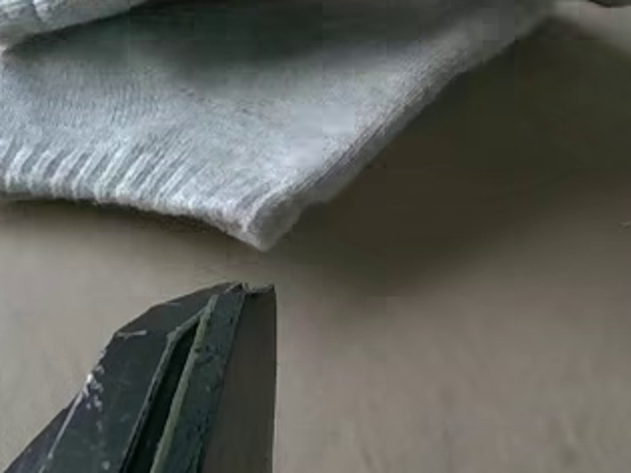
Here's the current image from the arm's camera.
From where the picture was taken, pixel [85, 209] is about 19.4 centimetres away.
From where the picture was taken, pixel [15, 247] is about 18.9 centimetres away.
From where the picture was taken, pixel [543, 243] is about 19.1 centimetres away.
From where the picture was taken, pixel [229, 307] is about 8.2 centimetres away.
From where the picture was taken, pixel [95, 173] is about 18.8 centimetres away.
